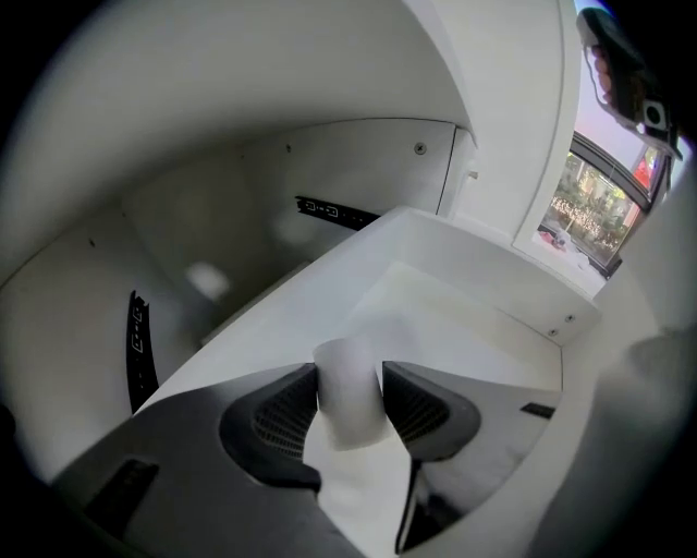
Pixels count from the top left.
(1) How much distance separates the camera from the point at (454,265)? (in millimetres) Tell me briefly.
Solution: From where the picture was taken, the point at (454,265) is about 176 millimetres away.
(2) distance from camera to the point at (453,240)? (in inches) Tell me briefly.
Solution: From the viewpoint of this photo, the point at (453,240) is 6.3 inches away.
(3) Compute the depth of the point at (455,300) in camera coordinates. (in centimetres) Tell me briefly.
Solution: The point at (455,300) sits 18.0 centimetres from the camera.
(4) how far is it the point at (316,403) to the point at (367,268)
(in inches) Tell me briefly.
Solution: Straight-line distance, the point at (316,403) to the point at (367,268): 5.0 inches.
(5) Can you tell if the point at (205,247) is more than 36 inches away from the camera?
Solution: No
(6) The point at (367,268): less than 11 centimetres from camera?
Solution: No
